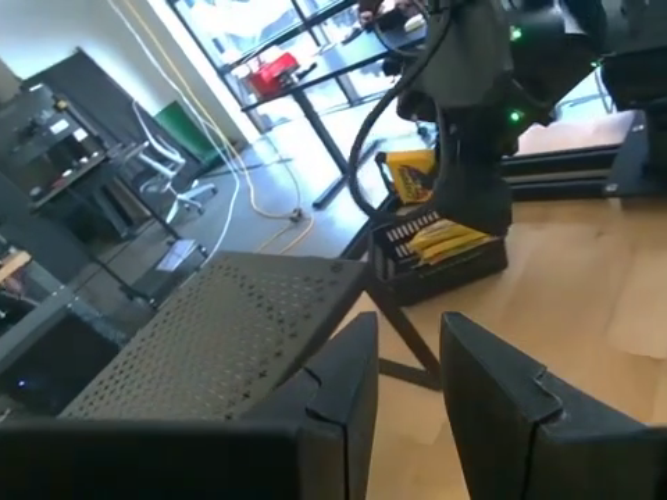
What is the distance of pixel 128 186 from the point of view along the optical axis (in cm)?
379.6

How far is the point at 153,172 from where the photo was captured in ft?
13.600

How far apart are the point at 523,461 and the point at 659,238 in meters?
0.426

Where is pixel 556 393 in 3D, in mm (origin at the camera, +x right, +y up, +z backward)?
(33, -21, -64)

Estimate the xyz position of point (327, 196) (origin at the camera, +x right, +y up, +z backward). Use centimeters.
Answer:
(-3.7, 35.7, -303.0)

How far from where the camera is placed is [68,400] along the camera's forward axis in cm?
261.7

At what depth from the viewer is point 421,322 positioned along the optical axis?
473 millimetres

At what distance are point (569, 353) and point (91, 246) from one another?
4005 millimetres

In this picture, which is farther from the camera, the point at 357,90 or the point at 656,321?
the point at 357,90

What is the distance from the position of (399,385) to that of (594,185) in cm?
29.5

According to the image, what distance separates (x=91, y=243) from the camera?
12.385 ft

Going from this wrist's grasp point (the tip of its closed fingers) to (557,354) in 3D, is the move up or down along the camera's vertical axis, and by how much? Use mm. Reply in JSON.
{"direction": "down", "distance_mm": 66}

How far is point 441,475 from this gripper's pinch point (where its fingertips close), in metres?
0.282

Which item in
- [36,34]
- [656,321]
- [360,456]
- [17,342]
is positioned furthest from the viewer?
[36,34]

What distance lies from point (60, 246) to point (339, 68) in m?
2.488

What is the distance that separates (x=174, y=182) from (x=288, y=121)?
1.266m

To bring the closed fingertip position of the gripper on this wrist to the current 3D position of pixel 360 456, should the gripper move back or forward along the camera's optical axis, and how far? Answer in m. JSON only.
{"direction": "back", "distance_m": 0.037}

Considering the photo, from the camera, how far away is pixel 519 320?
405 mm

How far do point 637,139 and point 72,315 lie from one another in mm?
2846

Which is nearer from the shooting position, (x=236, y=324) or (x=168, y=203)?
(x=236, y=324)

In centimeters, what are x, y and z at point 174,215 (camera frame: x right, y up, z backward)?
(-151.9, 32.7, -443.4)

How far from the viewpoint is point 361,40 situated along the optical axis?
230.3 cm

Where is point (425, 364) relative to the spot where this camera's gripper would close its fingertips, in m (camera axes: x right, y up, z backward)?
(0.060, -0.076, -0.264)

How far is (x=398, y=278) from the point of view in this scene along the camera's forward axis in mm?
467

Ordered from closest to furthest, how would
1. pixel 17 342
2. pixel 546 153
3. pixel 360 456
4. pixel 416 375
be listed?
1. pixel 360 456
2. pixel 416 375
3. pixel 546 153
4. pixel 17 342

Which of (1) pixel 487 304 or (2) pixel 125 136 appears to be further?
(2) pixel 125 136

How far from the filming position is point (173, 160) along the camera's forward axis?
14.227ft
